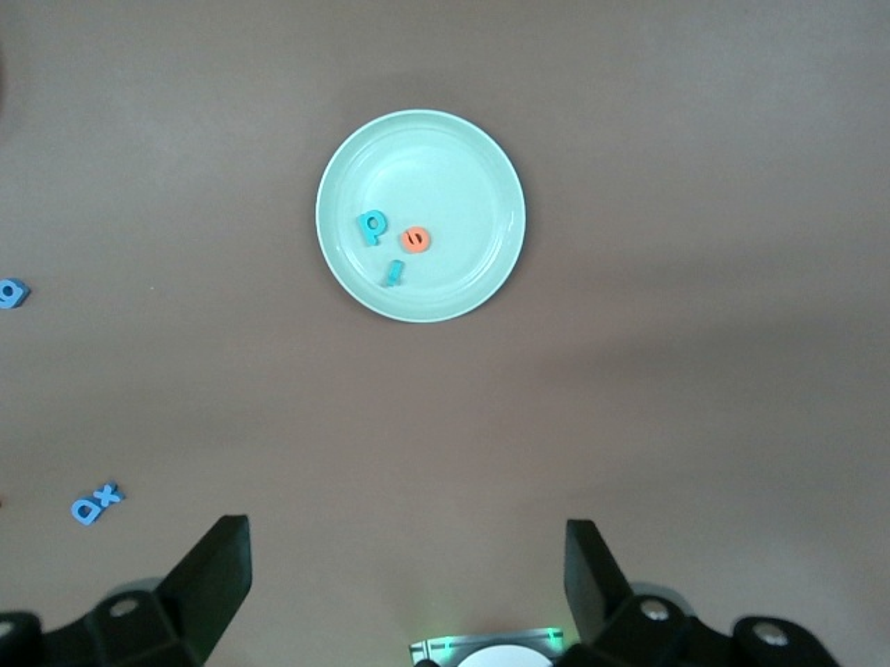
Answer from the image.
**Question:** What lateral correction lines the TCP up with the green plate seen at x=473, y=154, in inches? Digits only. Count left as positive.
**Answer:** -1.5

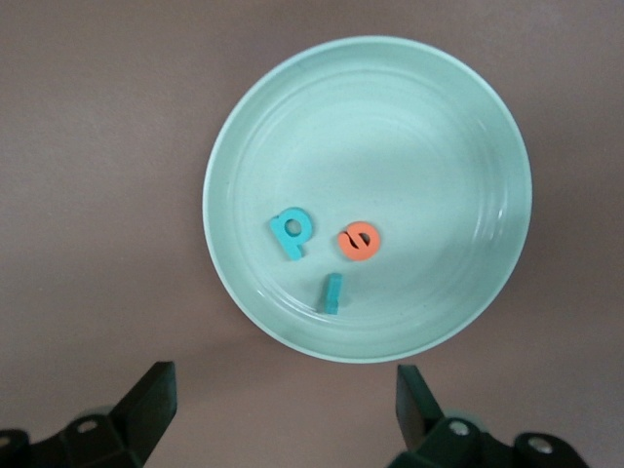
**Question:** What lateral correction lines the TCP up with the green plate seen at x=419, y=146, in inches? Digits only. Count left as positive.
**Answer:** -3.1

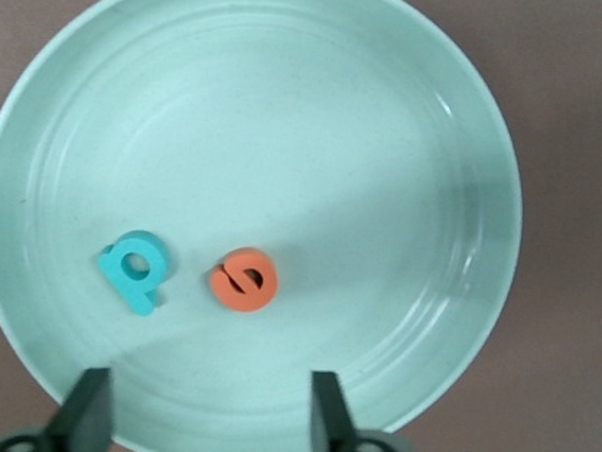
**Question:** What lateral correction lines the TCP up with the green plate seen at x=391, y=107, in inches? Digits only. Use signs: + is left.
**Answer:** -2.5

